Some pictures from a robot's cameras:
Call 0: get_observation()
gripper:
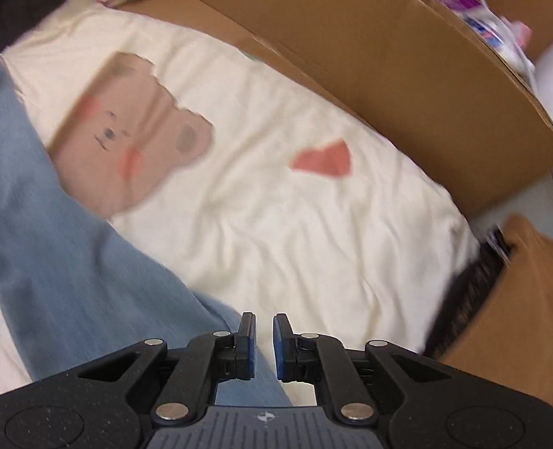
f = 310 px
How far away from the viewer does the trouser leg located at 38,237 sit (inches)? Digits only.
9.3
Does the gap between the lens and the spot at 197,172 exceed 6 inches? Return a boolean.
True
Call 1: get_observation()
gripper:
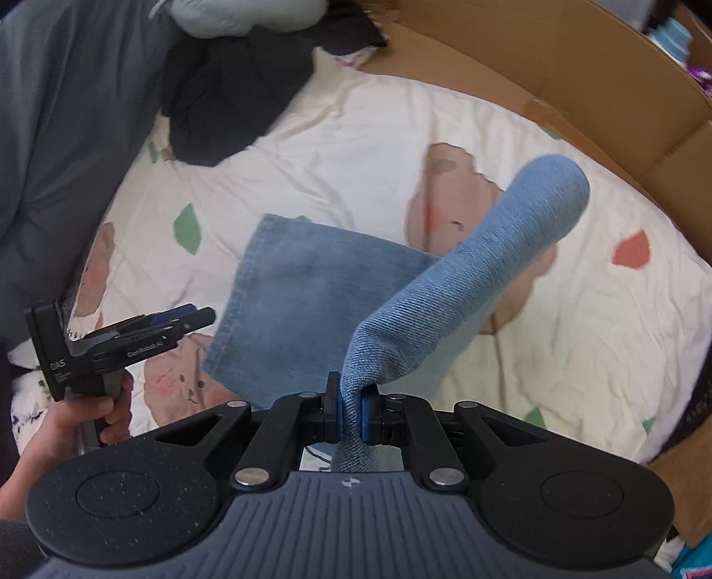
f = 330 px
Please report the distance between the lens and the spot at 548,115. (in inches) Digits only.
15.3
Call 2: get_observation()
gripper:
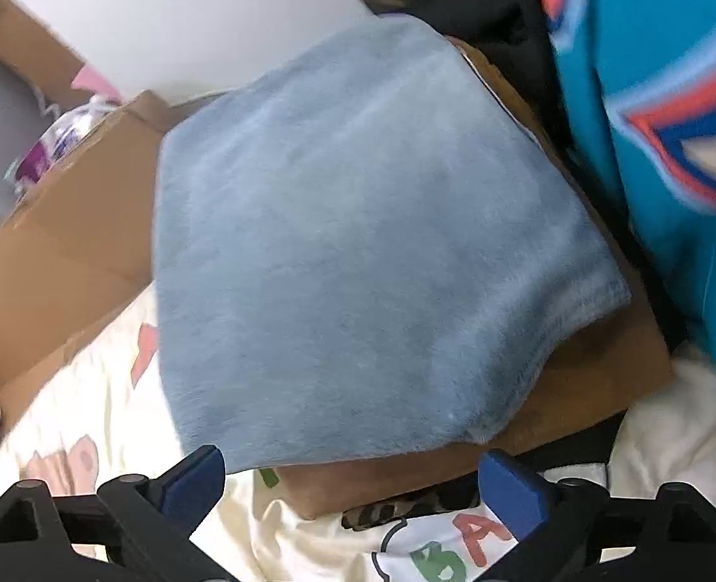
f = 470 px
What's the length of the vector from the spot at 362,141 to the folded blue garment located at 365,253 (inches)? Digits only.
3.2
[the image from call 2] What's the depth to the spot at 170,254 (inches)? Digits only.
12.2
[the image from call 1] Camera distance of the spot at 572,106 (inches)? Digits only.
14.2
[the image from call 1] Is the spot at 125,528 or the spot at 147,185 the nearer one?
spot at 125,528
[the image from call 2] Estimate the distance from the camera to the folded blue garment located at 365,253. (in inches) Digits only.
9.8
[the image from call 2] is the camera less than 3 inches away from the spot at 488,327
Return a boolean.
False
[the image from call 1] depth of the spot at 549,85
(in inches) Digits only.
14.3
